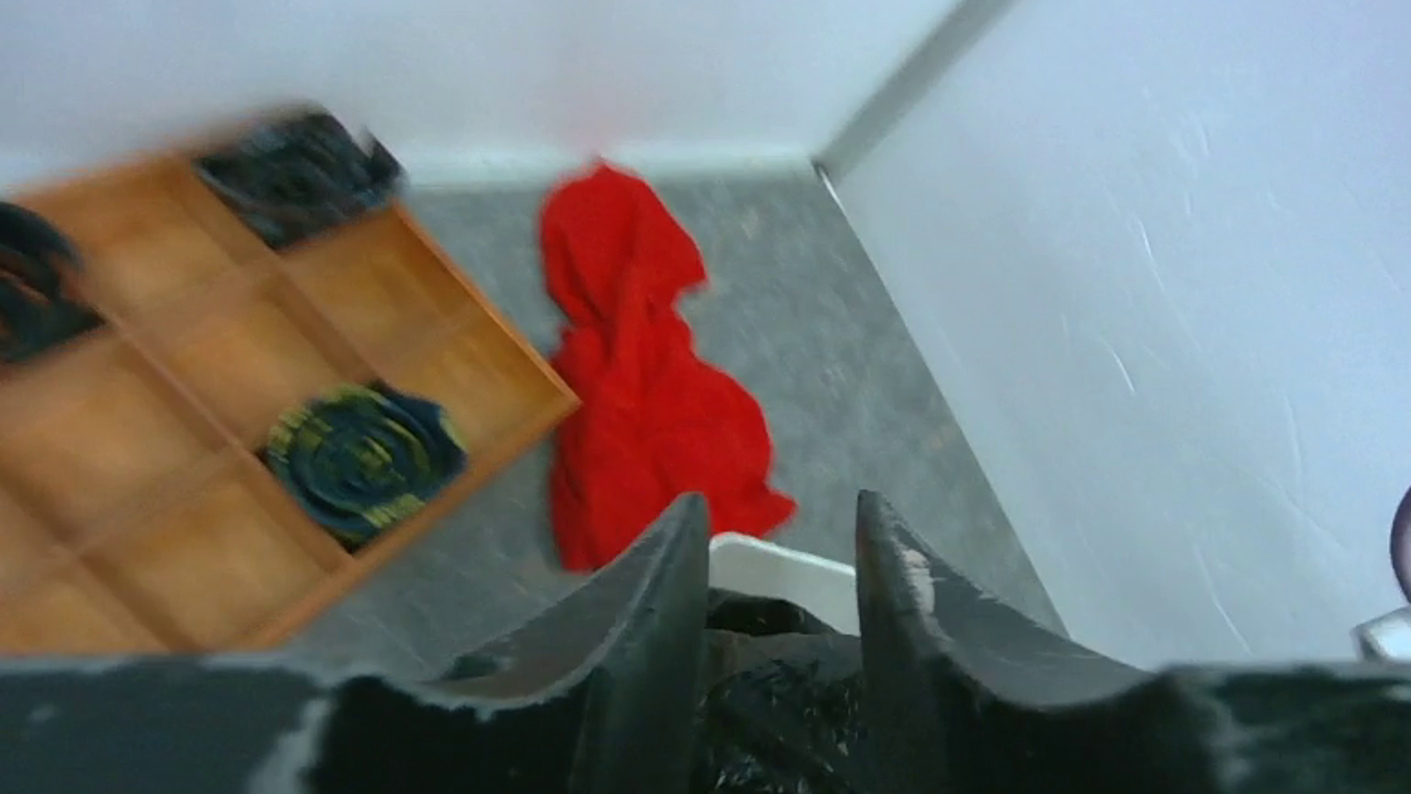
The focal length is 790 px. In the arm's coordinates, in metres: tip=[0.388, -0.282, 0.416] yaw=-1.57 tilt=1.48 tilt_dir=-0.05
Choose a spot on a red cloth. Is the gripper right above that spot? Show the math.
Red cloth: pixel (642, 389)
Spot straight below the gripper: (403, 780)
Gap right in the picture ≈ 0.090 m
Gap up in the picture ≈ 0.260 m
Picture right, in the arm's axes = (cos(yaw), sin(yaw)) = (cos(-1.57), sin(-1.57)) = (0.001, -1.000)
Picture up, in the arm's axes = (-sin(yaw), cos(yaw)) = (1.000, 0.001)
Move = gap right × picture right + gap up × picture up = 0.090 × (0.001, -1.000) + 0.260 × (1.000, 0.001) = (0.260, -0.090) m
Target = tip + move = (0.388, -0.282) + (0.260, -0.090) = (0.648, -0.372) m
Length of the move = √(0.260² + (-0.090)²) = 0.275 m
Lined up (within 0.02 m)? 0.275 ≥ 0.02, so no
